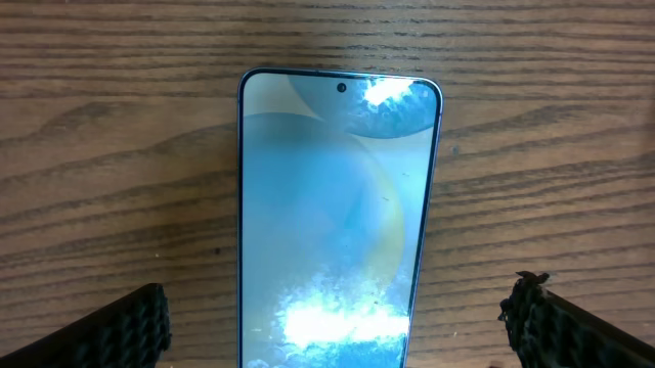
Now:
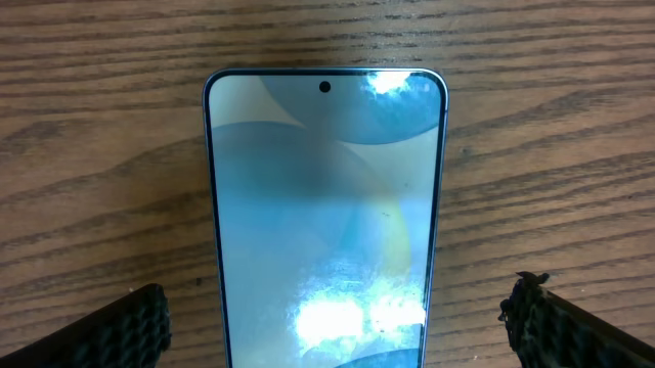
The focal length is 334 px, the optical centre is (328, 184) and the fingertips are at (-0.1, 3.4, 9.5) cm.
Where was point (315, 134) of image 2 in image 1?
[331, 126]
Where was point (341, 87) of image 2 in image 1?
[355, 89]
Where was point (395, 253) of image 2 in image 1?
[392, 235]
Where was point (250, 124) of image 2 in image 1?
[276, 114]
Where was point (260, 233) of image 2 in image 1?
[278, 211]
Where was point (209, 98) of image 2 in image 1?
[243, 91]
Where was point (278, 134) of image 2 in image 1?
[300, 125]
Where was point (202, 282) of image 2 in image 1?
[220, 252]
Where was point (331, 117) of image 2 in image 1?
[345, 113]
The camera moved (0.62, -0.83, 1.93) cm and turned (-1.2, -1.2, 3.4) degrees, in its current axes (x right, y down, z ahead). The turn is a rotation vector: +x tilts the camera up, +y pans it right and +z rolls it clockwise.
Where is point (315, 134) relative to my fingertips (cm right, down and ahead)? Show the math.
Same point in image 1: (331, 126)
Lens distortion: small
Without the rotation = (331, 126) rotated by (1.2, 1.2, -3.4) degrees = (334, 118)
Shift in x = 334 - 315 = 19 px
Pixels from centre = 334 - 328 = 6 px
Depth = (focal length * move right - pixels from centre * move ahead) / shift = (334 * 0.62 - 6 * 1.93) / 19 = (207.08 - 11.58) / 19 = 195.5 / 19 = 10.3 cm
Right of the camera = (x - centre x) * depth / focal length = (315 - 328) * 10.3 / 334 = -0.4 cm
Down from the camera = (y - centre y) * depth / focal length = (134 - 184) * 10.3 / 334 = -1.5 cm
Offset = (right, down, depth) - fingertips = (-0.4, -1.5, 10.3) - (-0.1, 3.4, 9.5) = (-0.3, -4.9, 0.8) cm
Between the fingers? no
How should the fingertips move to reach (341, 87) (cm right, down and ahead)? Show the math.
Same point in image 1: (355, 89)
Lens distortion: small
Without the rotation = (355, 89) rotated by (1.2, 1.2, -3.4) degrees = (356, 80)
Shift in x = 356 - 341 = 15 px
Pixels from centre = 356 - 328 = 28 px
Depth = (focal length * move right - pixels from centre * move ahead) / shift = (334 * 0.62 - 28 * 1.93) / 15 = (207.08 - 54.04) / 15 = 153.04 / 15 = 10.2 cm
Right of the camera = (x - centre x) * depth / focal length = (341 - 328) * 10.2 / 334 = 0.4 cm
Down from the camera = (y - centre y) * depth / focal length = (87 - 184) * 10.2 / 334 = -3.0 cm
Offset = (right, down, depth) - fingertips = (0.4, -3.0, 10.2) - (-0.1, 3.4, 9.5) = (0.5, -6.4, 0.7) cm
Between the fingers? no
